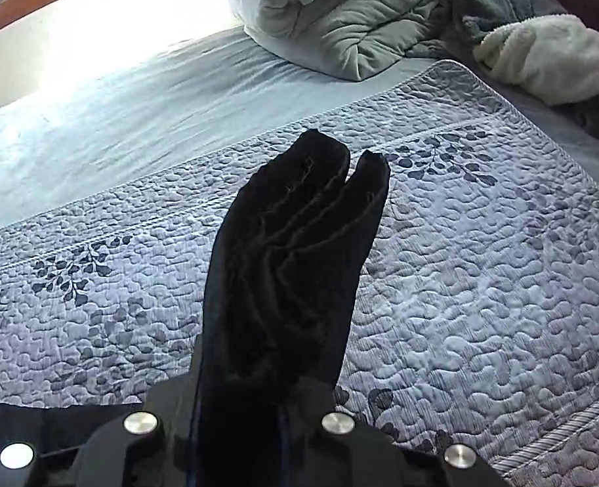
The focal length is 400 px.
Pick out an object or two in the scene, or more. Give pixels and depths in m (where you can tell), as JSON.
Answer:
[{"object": "pants", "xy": [289, 266]}, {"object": "white fleece", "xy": [558, 62], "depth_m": 0.575}]

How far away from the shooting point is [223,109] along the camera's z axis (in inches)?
33.87

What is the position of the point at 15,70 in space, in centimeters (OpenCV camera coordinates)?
(-143.2, -92.1, 156.1)

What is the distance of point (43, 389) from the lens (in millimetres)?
394

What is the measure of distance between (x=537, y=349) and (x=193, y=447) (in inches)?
15.44

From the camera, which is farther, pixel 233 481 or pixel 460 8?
pixel 460 8

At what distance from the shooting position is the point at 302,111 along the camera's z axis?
0.780 metres

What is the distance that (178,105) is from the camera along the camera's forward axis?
93.4 cm

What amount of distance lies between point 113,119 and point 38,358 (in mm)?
736

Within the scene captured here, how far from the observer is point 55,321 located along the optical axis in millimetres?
473

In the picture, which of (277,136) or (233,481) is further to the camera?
(277,136)

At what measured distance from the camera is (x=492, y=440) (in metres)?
0.308

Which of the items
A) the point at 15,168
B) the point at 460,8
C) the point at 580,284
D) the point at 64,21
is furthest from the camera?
the point at 64,21

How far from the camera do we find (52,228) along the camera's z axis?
0.649 metres

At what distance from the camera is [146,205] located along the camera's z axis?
0.646 m

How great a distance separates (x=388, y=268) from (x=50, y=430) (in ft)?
1.367

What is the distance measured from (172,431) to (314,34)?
0.930m

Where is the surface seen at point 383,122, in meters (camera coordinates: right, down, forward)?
(0.152, -0.212, 0.681)
